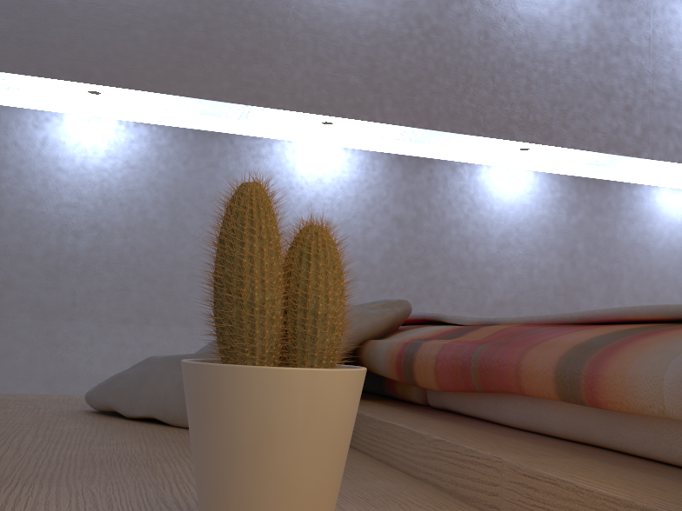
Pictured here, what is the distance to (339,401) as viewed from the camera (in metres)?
0.56

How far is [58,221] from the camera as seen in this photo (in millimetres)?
3056

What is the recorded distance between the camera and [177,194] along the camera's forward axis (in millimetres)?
3200

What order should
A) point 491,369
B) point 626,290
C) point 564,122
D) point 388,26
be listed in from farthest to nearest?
point 626,290, point 564,122, point 388,26, point 491,369

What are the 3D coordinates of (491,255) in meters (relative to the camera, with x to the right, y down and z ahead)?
(0.71, 0.00, 3.60)

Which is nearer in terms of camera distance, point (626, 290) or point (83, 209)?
point (83, 209)

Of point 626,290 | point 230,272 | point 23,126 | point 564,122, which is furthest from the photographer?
point 626,290

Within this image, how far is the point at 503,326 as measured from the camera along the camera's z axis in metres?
1.10

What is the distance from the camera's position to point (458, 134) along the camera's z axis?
11.0 feet

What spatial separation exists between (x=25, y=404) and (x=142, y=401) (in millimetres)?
344

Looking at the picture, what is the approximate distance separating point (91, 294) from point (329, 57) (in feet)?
4.47

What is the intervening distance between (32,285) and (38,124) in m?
0.64

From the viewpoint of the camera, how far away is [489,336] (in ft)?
3.45

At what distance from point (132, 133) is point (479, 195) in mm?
1581

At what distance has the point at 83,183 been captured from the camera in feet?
10.2

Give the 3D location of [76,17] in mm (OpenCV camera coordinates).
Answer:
(-996, -898, 2931)

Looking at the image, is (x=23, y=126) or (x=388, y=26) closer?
(x=23, y=126)

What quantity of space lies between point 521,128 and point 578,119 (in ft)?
1.00

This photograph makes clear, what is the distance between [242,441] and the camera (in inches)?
21.1

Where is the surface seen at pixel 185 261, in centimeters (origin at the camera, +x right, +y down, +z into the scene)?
(-64, 2, 319)

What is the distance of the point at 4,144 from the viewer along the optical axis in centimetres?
302

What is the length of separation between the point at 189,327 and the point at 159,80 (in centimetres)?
99

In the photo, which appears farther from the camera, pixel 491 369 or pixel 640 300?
pixel 640 300
